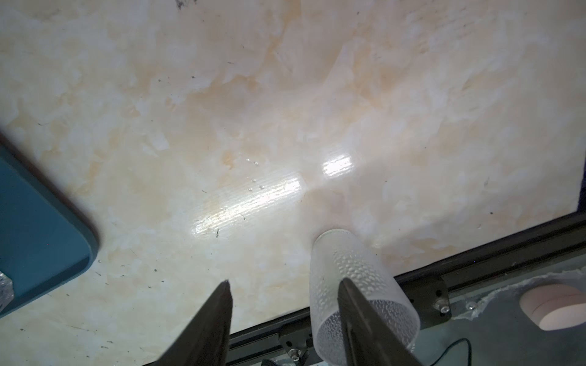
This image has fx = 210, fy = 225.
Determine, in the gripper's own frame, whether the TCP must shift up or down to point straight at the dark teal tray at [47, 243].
Down

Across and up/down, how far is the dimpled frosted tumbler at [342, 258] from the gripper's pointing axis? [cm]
Right 4.8 cm, down 4.3 cm

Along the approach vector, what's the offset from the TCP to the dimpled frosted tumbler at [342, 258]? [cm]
5.6 cm

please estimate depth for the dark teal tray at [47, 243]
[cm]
19.2 cm

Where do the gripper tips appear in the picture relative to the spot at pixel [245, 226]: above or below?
Below

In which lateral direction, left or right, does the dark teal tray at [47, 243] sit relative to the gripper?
Left

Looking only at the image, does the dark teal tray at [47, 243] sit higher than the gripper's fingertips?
Yes

